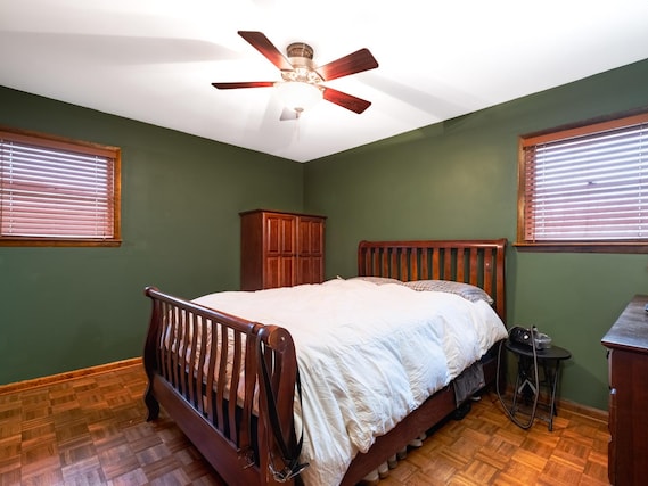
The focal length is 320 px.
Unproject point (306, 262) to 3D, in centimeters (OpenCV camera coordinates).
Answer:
(-22, 26, 433)

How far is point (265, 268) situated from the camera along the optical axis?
383cm

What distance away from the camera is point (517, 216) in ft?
8.86

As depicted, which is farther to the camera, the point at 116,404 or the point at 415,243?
the point at 415,243

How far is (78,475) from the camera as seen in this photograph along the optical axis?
1804mm

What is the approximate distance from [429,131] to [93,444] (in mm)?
3790

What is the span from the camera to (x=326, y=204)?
4.59 meters

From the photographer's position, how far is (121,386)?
2.91 m

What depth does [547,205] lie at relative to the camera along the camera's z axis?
2.57 metres

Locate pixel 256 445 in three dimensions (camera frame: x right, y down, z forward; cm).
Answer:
(-28, 86, 136)

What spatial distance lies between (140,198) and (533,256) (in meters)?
3.84

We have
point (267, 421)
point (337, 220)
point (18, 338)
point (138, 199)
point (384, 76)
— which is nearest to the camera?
point (267, 421)

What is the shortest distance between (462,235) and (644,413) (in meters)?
2.19

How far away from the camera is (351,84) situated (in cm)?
253

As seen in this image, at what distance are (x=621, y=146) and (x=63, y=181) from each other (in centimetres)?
466

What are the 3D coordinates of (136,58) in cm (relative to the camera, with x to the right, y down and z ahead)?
(-130, -129, 228)

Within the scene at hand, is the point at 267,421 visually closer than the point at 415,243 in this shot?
Yes

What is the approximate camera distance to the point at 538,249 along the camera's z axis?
258cm

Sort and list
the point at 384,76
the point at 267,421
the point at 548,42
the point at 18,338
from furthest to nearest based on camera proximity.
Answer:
the point at 18,338 > the point at 384,76 > the point at 548,42 > the point at 267,421

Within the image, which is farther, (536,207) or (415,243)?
(415,243)

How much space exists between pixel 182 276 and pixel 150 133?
1.59m

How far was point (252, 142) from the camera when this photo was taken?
404 cm

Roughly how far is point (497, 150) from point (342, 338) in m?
2.36
